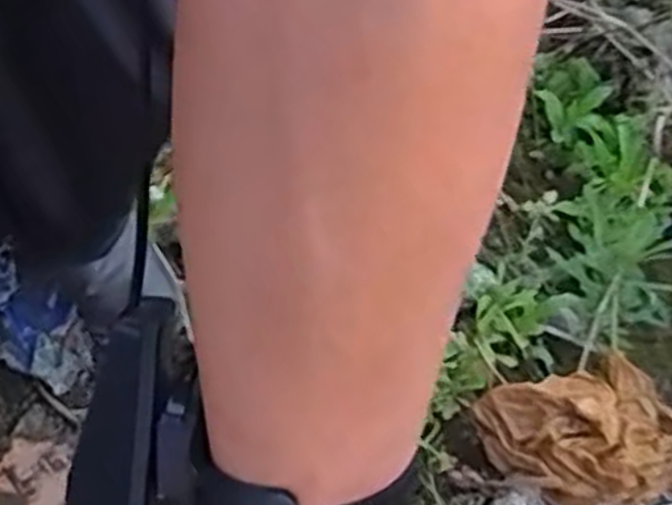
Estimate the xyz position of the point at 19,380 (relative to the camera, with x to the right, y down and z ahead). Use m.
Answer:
(-0.331, 0.134, 0.953)

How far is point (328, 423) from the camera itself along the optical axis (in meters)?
0.233

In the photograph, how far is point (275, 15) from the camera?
189 mm

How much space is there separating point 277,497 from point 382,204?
0.282ft

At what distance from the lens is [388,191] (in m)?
0.202

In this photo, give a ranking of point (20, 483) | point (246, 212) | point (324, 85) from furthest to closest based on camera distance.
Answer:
point (20, 483)
point (246, 212)
point (324, 85)

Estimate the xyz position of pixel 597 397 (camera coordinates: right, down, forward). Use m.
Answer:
(0.234, 0.130, 0.898)

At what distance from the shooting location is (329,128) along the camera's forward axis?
0.638 feet

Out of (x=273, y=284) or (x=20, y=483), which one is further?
(x=20, y=483)

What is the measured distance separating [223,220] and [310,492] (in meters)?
0.075

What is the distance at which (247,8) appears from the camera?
19.2 cm

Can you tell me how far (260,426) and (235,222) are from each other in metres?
0.053

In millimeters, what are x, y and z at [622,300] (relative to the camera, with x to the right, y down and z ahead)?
(293, 48, 1023)

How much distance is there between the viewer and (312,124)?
195 mm

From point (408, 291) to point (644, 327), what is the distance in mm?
899

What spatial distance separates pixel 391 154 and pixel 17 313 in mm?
853

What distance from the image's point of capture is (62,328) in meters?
0.978

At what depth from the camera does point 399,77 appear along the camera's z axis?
18.8 cm

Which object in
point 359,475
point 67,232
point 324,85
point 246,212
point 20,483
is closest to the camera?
point 324,85

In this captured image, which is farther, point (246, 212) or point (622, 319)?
point (622, 319)

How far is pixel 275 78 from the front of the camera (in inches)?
7.65

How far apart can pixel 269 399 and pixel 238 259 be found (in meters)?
0.036
